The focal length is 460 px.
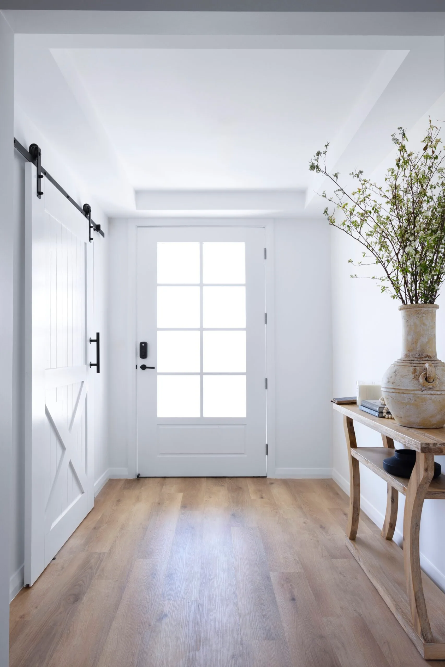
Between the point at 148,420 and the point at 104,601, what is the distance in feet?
6.74

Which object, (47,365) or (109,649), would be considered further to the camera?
(47,365)

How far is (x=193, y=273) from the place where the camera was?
13.5ft

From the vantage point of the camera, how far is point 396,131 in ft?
8.21

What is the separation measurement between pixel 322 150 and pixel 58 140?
169 cm

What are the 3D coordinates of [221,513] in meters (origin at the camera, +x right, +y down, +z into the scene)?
(-0.01, 1.23, 3.16)

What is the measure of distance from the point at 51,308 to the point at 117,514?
1509mm

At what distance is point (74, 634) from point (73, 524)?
1077 mm

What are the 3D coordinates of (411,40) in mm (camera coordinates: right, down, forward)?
(696, -1080, 1701)

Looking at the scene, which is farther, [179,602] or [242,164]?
[242,164]

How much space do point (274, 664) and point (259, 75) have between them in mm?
2494

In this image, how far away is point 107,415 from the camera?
13.2ft

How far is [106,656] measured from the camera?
1700 millimetres

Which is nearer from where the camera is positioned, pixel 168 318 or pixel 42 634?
pixel 42 634

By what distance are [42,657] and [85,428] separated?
159 centimetres

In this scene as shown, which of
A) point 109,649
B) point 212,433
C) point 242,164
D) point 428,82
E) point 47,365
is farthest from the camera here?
point 212,433

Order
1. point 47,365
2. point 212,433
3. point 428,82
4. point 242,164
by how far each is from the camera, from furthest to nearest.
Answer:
point 212,433 > point 242,164 > point 47,365 > point 428,82

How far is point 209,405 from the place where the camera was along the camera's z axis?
407 centimetres

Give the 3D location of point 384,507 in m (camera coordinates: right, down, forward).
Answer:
(1.00, 1.07, 2.85)

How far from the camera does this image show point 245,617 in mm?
1941

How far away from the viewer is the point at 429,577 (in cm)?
221

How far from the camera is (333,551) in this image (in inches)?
101

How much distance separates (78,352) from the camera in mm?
3055
